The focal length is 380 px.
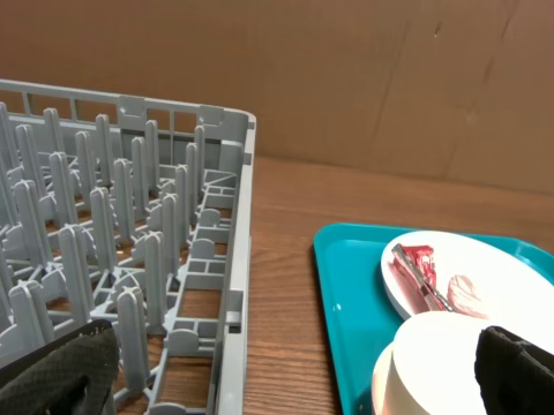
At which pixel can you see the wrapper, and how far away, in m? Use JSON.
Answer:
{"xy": [419, 271], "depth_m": 0.346}

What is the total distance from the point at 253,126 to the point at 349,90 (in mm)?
208

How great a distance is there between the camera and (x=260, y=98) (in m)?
0.57

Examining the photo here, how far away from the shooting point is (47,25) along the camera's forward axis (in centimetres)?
53.3

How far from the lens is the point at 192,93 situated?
574 millimetres

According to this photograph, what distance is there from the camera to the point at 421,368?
0.18 m

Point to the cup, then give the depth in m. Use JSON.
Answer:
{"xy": [435, 363], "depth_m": 0.188}

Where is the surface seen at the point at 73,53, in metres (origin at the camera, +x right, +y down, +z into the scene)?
(-0.291, -0.221, 0.551)

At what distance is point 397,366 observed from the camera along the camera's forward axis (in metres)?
0.19

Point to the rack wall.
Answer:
[236, 231]

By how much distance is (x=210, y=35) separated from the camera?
529 millimetres

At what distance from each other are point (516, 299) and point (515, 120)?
34.2cm

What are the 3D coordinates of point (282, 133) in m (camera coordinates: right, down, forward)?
(0.009, -0.119, 0.601)

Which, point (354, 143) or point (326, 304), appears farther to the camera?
point (354, 143)

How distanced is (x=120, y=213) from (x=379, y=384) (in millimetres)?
273

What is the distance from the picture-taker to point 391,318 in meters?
0.33

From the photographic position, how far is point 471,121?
58.0cm

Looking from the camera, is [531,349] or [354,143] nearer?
[531,349]

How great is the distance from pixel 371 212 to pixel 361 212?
0.045 feet

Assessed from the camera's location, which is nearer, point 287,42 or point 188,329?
point 188,329
